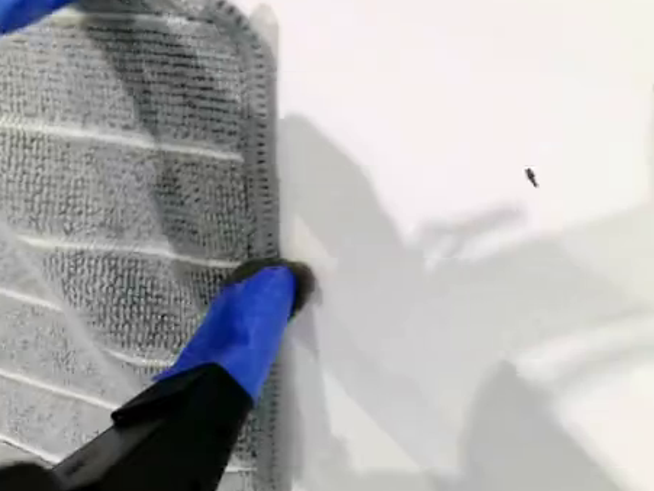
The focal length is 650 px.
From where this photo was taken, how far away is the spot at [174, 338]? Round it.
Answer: Roughly 15 cm
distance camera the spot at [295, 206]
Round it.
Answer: Roughly 13 cm
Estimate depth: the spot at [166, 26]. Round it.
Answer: Roughly 12 cm
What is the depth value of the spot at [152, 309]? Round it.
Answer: Roughly 15 cm
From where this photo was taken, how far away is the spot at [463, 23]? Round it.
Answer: Roughly 10 cm
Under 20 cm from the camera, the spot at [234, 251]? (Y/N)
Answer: Y
